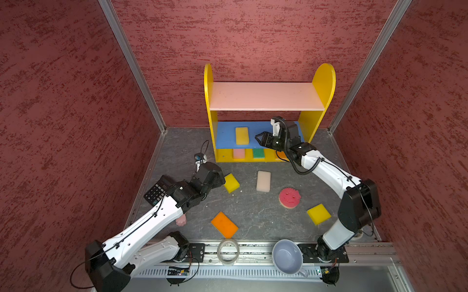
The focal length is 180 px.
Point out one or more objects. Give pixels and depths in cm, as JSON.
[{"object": "long yellow sponge", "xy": [241, 133], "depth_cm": 98.8}, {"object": "green sponge", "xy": [257, 153], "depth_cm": 106.3}, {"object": "black calculator", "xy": [163, 181], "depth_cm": 94.6}, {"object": "orange sponge", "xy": [220, 221], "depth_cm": 82.4}, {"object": "yellow sponge", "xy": [319, 213], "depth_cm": 85.5}, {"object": "round pink smiley sponge", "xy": [289, 197], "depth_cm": 88.3}]
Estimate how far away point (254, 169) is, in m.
1.031
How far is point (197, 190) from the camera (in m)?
0.555
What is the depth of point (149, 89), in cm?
104.1
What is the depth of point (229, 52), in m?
0.869
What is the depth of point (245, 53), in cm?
87.3
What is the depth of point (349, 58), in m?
0.903
